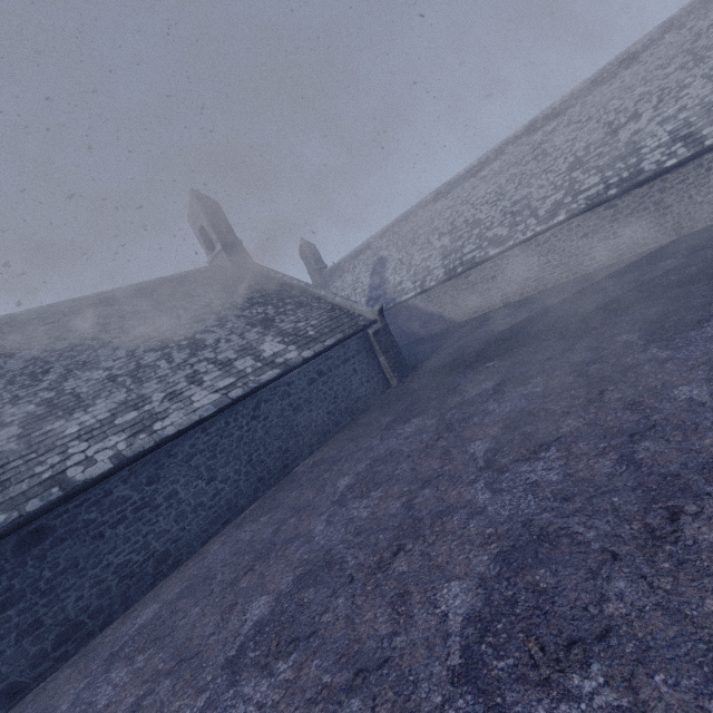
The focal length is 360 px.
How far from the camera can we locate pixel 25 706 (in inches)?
245

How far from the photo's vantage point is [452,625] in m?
3.75

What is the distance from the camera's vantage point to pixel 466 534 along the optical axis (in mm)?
4898

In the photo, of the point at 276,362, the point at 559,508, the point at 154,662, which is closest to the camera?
the point at 559,508

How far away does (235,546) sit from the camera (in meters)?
8.11

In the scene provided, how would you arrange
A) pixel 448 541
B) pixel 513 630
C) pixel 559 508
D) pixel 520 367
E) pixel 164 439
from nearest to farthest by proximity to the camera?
pixel 513 630, pixel 559 508, pixel 448 541, pixel 164 439, pixel 520 367

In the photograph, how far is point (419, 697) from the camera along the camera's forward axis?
10.7 ft

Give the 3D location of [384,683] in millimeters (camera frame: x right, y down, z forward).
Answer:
(281, 3233, 3525)

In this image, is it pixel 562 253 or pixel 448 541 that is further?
pixel 562 253

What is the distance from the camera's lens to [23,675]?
6562 mm

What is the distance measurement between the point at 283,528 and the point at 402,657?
4624 millimetres

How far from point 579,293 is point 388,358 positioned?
8179 millimetres

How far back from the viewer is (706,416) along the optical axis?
476 cm

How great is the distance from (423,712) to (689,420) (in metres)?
4.85

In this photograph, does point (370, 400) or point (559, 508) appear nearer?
point (559, 508)

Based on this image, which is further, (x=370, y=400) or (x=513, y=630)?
(x=370, y=400)

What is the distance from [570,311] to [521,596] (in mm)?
11517

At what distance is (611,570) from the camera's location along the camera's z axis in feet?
11.4

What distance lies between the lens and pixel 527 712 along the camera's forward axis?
2.77 metres

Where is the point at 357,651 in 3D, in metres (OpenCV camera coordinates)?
(0.01, 3.32, 4.02)

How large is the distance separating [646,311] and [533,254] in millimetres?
10651

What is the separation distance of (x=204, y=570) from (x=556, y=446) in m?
7.53

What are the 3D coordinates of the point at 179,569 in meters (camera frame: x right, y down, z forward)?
(-4.16, 5.03, 8.40)
